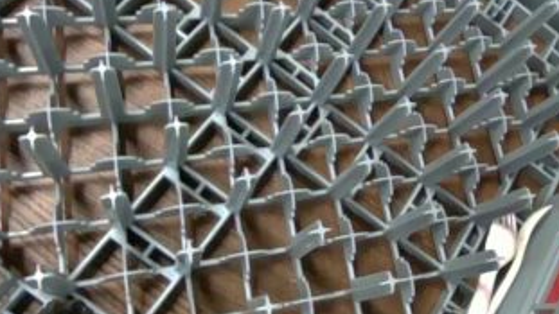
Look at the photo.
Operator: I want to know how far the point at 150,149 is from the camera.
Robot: 43.6 cm
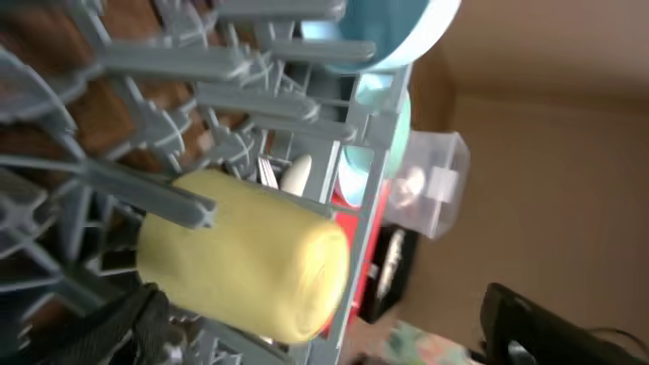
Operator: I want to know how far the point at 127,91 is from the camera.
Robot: 15.3 cm
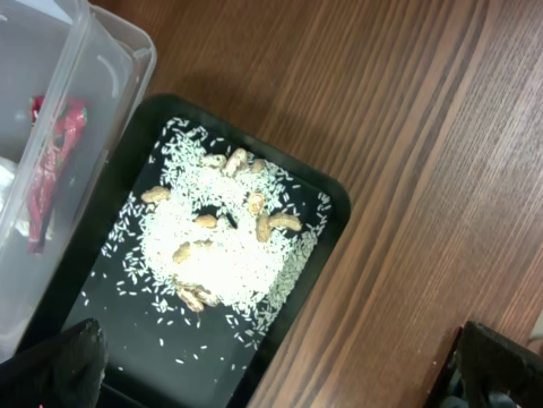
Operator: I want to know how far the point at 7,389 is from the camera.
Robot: 6.4 cm
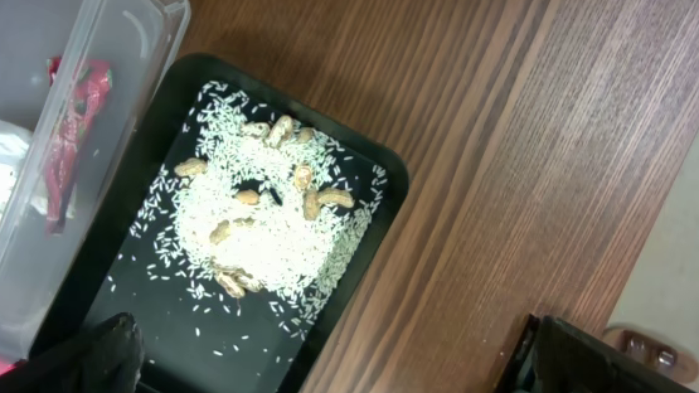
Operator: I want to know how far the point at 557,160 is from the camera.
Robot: 32.5 cm
